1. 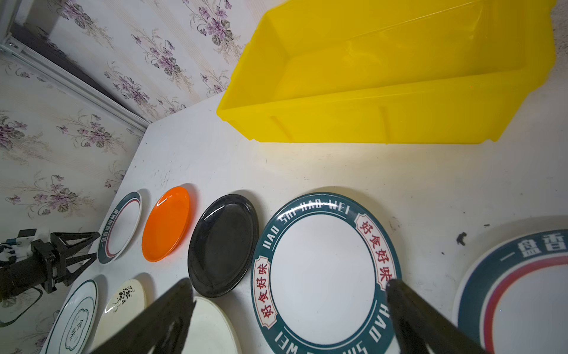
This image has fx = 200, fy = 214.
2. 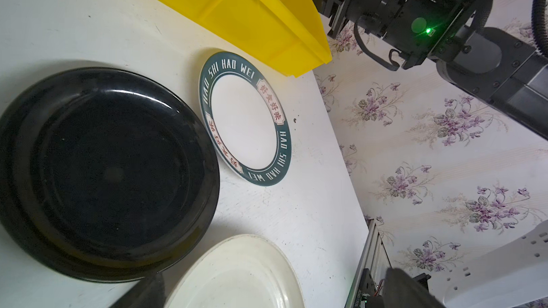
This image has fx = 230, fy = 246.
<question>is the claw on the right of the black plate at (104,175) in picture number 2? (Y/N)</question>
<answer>Y.</answer>
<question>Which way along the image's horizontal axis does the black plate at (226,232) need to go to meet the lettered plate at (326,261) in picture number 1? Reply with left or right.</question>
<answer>right</answer>
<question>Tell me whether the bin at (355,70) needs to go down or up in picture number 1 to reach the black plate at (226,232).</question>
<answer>down</answer>
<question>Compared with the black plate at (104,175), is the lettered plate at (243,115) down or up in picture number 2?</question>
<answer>up</answer>
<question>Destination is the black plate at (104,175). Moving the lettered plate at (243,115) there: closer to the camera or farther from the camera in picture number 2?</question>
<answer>closer</answer>
